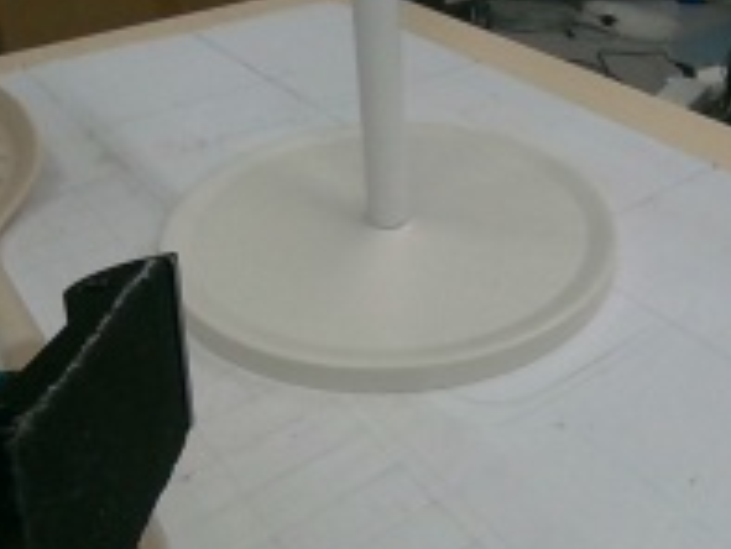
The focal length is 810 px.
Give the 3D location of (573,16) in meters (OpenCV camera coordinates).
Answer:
(0.771, -0.955, 2.946)

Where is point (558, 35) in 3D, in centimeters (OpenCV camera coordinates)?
(68.0, -84.2, 280.4)

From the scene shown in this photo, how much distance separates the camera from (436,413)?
0.29 meters

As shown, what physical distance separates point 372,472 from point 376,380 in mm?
40

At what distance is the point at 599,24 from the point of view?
2.89 m

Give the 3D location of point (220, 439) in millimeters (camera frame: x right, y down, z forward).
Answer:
(-50, 58, 285)

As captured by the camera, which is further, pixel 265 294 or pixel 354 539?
pixel 265 294

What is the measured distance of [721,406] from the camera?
28.5cm

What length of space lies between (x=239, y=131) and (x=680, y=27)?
2736 millimetres

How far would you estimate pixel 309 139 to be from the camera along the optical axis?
0.46 m

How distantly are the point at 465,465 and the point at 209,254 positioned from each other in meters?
0.16

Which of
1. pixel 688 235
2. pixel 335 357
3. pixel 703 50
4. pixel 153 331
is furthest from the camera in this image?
pixel 703 50

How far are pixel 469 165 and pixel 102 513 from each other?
14.10 inches

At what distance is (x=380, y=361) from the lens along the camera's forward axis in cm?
29.8

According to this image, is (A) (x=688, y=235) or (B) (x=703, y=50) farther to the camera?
(B) (x=703, y=50)

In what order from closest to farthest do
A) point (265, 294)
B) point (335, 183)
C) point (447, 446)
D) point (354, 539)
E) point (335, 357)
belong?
1. point (354, 539)
2. point (447, 446)
3. point (335, 357)
4. point (265, 294)
5. point (335, 183)

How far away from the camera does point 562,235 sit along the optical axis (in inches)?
14.29

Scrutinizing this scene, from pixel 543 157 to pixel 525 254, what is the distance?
0.09 metres

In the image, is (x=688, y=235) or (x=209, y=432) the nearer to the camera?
(x=209, y=432)

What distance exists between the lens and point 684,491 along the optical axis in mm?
256

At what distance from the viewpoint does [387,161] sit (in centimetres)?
35.3

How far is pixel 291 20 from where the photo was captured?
0.66 meters

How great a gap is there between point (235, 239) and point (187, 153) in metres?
0.12
